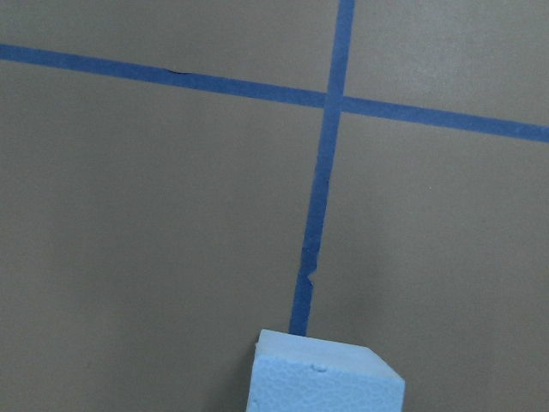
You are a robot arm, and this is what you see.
- Work out how far point (428, 290) is from the camera's viewpoint. Give it in cm.
- Point (428, 290) sits about 21.7cm away.
- Work out how far point (269, 209) is from the camera's viewpoint. Give it in cm.
- Point (269, 209) sits about 22.3cm away.
- Work out how far point (343, 257) is from the camera's viewpoint. Give it in cm.
- Point (343, 257) sits about 21.9cm away.
- Work out how far point (252, 270) is from the camera's viewpoint. Give it in cm.
- Point (252, 270) sits about 21.8cm away.
- Work out how far point (454, 251) is from the camera's viewpoint. Give it in cm.
- Point (454, 251) sits about 22.0cm away.
